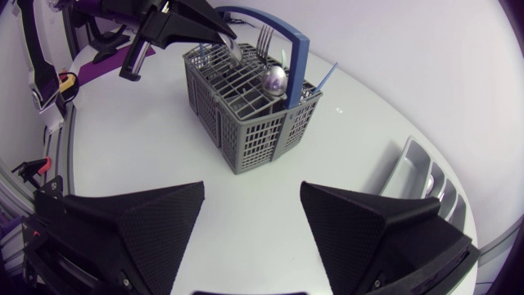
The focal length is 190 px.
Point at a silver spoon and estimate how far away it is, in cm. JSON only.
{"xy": [274, 79], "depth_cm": 19.6}
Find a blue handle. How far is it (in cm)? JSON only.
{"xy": [292, 41], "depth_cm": 17.5}
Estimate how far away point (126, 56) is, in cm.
14.1
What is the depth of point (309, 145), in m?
0.35
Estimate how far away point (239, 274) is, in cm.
19.0
